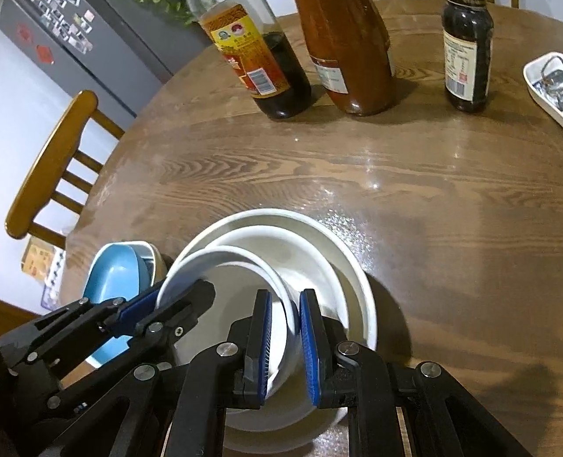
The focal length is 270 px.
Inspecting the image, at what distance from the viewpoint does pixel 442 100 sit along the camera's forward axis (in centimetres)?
21.0

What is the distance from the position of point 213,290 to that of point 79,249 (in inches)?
15.31

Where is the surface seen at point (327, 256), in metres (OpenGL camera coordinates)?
(0.025, -0.015, -0.142)

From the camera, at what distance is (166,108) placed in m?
0.447

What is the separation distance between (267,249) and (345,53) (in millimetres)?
161

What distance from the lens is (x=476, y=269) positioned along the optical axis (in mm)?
146

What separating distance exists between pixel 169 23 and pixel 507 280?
146.0 centimetres

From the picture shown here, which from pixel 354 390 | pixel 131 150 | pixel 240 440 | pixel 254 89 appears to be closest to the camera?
pixel 354 390

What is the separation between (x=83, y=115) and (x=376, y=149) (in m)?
0.738

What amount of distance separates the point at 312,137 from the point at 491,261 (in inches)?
7.63

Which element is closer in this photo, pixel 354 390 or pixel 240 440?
pixel 354 390

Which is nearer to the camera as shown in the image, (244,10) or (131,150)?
(244,10)

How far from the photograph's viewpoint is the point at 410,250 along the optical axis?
17.3 centimetres

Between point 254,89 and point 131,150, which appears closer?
point 254,89

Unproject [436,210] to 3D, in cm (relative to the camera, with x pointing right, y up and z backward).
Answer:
(11.4, 1.3, -17.5)

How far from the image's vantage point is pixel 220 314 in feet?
0.530

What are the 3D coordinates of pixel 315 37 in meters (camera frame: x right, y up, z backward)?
(0.027, 0.152, -0.175)

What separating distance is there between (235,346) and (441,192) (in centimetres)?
18.0

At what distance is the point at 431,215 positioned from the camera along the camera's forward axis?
0.175 meters

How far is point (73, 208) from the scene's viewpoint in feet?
1.928

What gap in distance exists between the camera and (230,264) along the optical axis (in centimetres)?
15.1

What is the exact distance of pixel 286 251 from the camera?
15.2 cm

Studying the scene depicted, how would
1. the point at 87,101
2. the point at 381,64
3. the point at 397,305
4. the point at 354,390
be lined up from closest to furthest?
the point at 354,390, the point at 397,305, the point at 381,64, the point at 87,101
